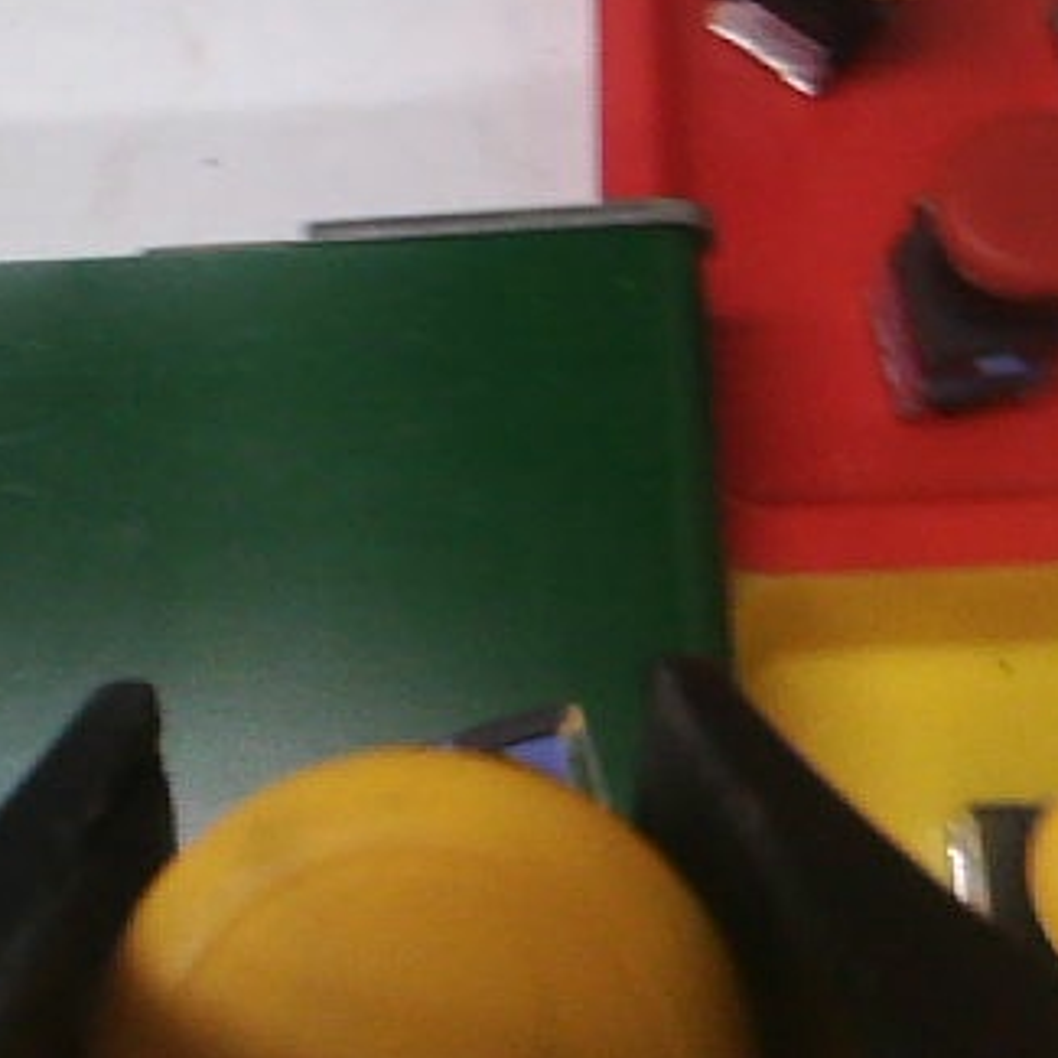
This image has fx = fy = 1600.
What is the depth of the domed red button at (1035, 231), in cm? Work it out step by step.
True size ≈ 3.5 cm
Endpoints: (1035, 115), (1035, 297)
Apparent size = 297 - 115 = 182 px
Depth = focal length × true size / apparent size = 1600 × 3.5 / 182 = 30.8 cm
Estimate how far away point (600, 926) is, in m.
0.086
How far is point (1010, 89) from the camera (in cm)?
39.0
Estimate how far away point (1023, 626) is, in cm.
33.4
